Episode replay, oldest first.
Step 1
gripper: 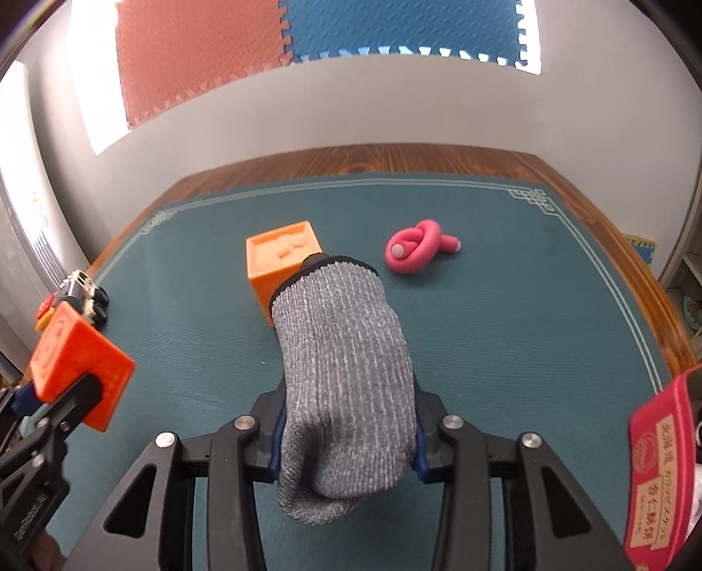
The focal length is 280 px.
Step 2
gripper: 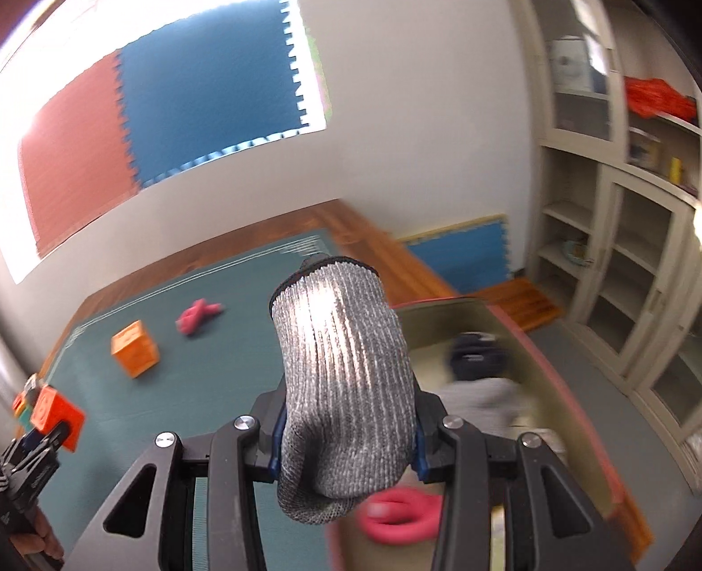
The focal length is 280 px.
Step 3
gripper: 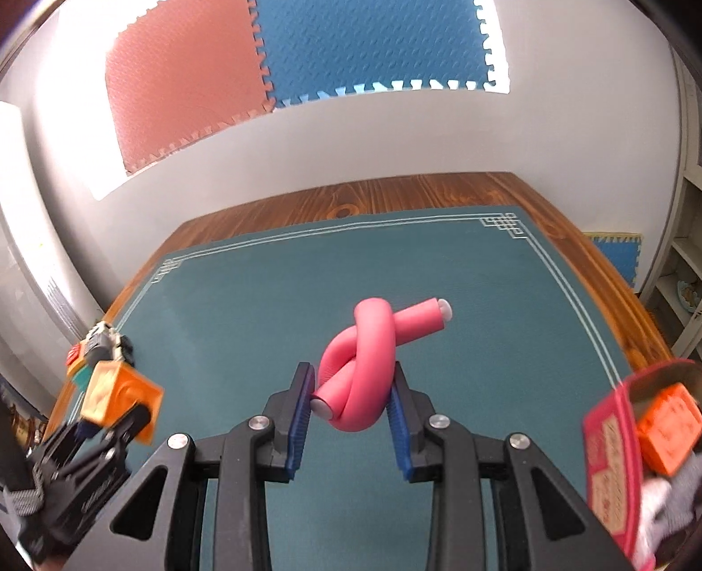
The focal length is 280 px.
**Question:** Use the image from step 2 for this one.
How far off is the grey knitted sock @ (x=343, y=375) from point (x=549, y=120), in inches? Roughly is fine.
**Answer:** Approximately 53 in

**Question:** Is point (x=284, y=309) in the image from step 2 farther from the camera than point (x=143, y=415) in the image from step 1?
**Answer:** No

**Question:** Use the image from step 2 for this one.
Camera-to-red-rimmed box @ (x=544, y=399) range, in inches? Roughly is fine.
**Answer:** Approximately 7 in

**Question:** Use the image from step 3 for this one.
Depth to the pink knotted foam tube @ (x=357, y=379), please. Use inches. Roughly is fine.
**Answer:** Approximately 4 in

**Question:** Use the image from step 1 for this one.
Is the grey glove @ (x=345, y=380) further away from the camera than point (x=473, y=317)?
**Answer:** No

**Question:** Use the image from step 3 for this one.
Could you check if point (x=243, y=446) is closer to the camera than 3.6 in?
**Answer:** Yes

